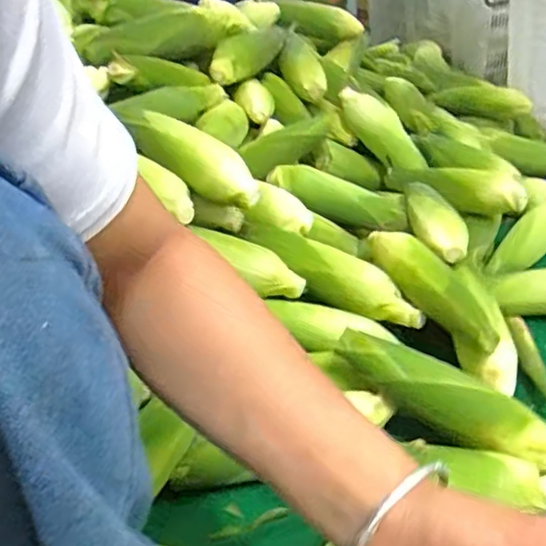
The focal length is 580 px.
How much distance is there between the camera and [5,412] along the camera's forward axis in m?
0.160

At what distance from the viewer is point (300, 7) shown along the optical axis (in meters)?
1.212

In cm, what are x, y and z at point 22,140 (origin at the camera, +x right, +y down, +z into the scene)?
(-9.0, -4.8, 22.1)

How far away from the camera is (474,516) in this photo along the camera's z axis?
23.7 cm

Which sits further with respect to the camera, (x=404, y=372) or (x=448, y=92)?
(x=448, y=92)

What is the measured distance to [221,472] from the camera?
0.595 meters

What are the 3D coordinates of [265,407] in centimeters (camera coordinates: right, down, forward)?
(-0.3, 6.7, 29.0)

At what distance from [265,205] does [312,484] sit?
1.777ft

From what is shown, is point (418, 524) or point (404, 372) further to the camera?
point (404, 372)

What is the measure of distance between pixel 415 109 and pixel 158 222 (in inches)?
34.16

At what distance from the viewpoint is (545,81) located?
1.297 m

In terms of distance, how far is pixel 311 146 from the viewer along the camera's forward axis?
2.864ft

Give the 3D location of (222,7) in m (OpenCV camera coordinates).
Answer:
(-0.083, -0.452, 1.004)

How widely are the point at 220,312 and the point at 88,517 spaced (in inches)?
6.32

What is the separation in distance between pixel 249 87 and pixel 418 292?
45.4cm

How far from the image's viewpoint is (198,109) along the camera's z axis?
2.820 ft

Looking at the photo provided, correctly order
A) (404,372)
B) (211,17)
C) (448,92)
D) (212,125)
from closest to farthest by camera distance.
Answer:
(404,372) → (212,125) → (211,17) → (448,92)

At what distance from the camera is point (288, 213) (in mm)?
782

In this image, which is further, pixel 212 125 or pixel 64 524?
pixel 212 125

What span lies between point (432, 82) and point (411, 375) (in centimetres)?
90.0

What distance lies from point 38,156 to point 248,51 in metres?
0.809

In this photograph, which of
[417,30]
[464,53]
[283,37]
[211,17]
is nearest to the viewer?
[211,17]

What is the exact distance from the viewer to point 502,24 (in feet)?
4.346
